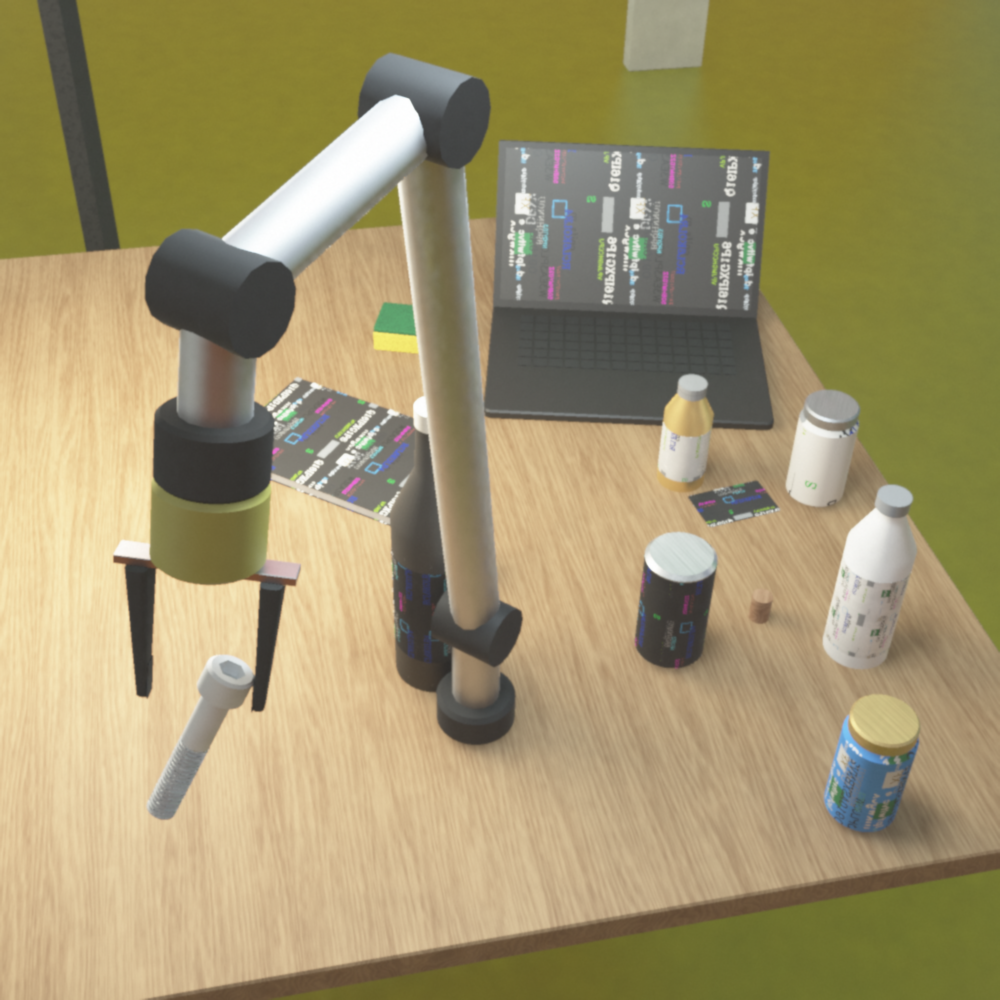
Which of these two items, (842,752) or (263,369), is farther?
(263,369)

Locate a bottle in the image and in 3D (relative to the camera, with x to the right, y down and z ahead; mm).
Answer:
(685, 437), at (196, -66, 1467)

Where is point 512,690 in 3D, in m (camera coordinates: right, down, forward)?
(0.011, 0.171, 1.247)

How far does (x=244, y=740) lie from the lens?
1240 millimetres

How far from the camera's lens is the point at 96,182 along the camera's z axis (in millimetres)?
2459

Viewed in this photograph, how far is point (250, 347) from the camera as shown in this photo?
2.412 feet

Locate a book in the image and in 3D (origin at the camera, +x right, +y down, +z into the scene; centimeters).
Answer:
(341,448), at (-17.6, -5.7, 154.3)

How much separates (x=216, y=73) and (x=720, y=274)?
306.7 centimetres

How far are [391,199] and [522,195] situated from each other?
6.911 feet

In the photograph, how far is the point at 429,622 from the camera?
122.8 centimetres

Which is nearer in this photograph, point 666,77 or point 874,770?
point 874,770

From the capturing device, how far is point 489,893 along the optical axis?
1.12 m

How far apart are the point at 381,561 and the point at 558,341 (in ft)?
1.43

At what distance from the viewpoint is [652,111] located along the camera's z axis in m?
4.24

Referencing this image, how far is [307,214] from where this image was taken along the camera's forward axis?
2.478 feet

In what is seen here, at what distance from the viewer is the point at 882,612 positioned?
1.27 metres

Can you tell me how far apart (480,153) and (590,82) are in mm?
611

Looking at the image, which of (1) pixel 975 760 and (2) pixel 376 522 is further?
(2) pixel 376 522

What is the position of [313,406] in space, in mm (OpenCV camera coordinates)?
(-215, -108, 1601)
